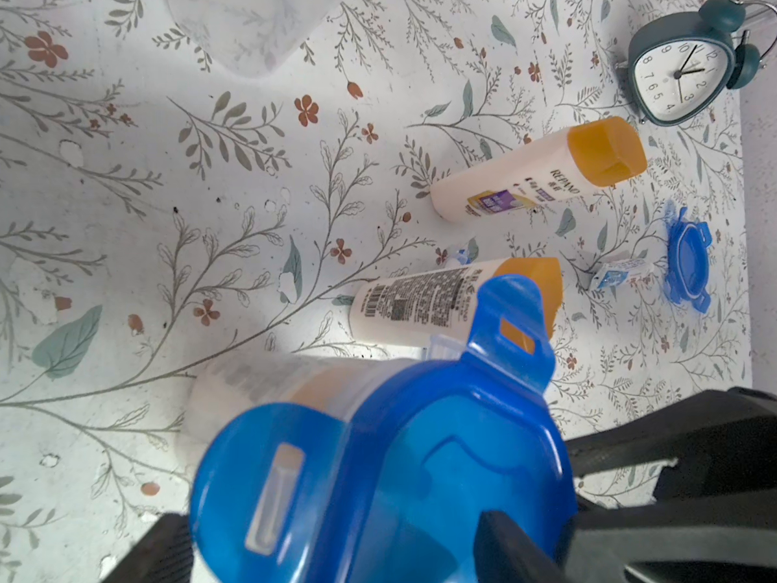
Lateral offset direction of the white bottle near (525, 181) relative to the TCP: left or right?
For the white bottle near (525, 181), it's right.

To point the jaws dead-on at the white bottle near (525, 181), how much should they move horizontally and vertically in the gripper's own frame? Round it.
It's 10 cm to the right and 3 cm up.

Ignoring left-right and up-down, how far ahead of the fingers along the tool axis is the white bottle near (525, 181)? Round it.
Looks like 18 cm.

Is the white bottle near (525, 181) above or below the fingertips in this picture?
The white bottle near (525, 181) appears above the fingertips in the picture.

